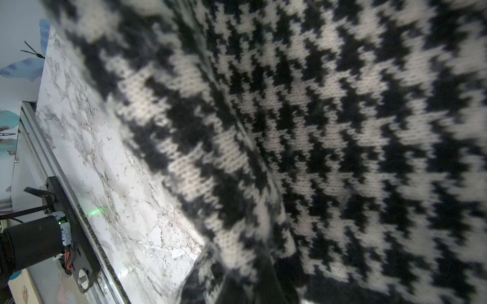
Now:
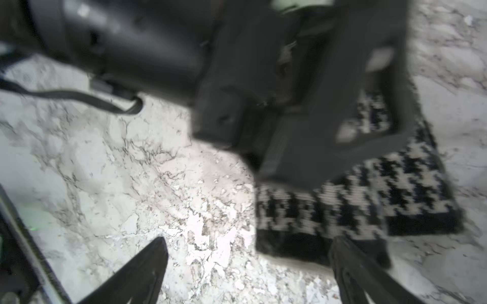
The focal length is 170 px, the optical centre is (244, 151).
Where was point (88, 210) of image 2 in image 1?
[121, 211]
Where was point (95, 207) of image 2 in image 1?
[125, 210]
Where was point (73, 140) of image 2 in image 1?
[99, 137]
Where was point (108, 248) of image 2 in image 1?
[141, 253]
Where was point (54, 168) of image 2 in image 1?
[91, 164]
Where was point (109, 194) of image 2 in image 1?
[134, 199]
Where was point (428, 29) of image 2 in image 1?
out of view
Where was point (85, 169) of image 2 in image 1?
[112, 169]
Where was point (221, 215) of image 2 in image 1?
hidden
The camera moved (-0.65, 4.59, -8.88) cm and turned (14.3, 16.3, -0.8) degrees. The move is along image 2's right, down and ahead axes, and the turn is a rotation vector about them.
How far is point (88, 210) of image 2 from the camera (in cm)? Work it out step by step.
Match in image 1: (121, 211)
Lens distortion: small
Corrected for the turn = (121, 211) rotated by (-14.3, -16.3, 0.8) degrees = (-12, 296)
Disparity in x = -12 - 88 = -100 px
Pixels from centre = -12 - 244 = -256 px
Depth = (focal length * move right - pixels from centre * move ahead) / disparity = (170 * (-0.65) - (-256) * (-8.88)) / (-100) = (-110.5 - 2273.28) / (-100) = -2383.78 / (-100) = 23.8 cm
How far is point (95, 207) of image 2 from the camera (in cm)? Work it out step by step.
Match in image 1: (125, 210)
Lens distortion: small
Corrected for the turn = (125, 210) rotated by (-14.3, -16.3, 0.8) degrees = (-3, 293)
Disparity in x = -3 - 95 = -98 px
Pixels from centre = -3 - 244 = -247 px
Depth = (focal length * move right - pixels from centre * move ahead) / disparity = (170 * (-0.65) - (-247) * (-8.88)) / (-98) = (-110.5 - 2193.36) / (-98) = -2303.86 / (-98) = 23.5 cm
